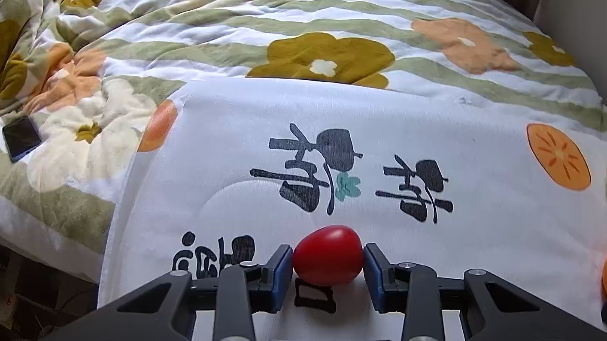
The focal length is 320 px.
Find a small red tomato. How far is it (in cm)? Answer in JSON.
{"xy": [328, 257], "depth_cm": 13.9}
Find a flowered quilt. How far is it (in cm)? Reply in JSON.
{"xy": [92, 42], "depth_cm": 58.6}
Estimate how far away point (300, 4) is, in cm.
73.5
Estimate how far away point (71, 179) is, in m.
0.36
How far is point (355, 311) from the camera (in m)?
0.15
